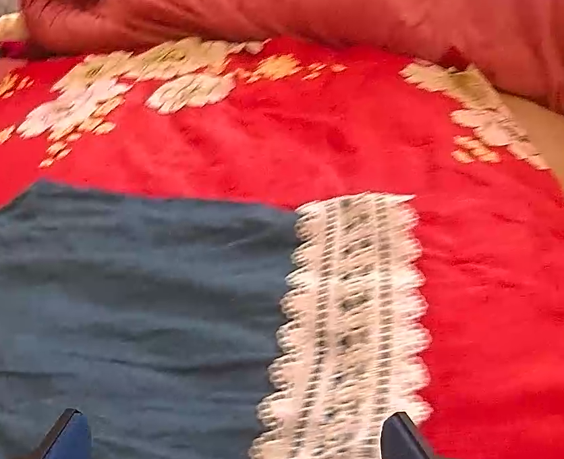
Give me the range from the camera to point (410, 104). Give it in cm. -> about 42.7 centimetres
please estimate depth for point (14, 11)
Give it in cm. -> about 100.2 centimetres
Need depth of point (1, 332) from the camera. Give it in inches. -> about 7.6 inches
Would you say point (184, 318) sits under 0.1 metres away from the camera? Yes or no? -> no
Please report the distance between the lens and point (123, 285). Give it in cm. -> about 22.2 centimetres
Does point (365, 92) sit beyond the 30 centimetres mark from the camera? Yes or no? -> yes
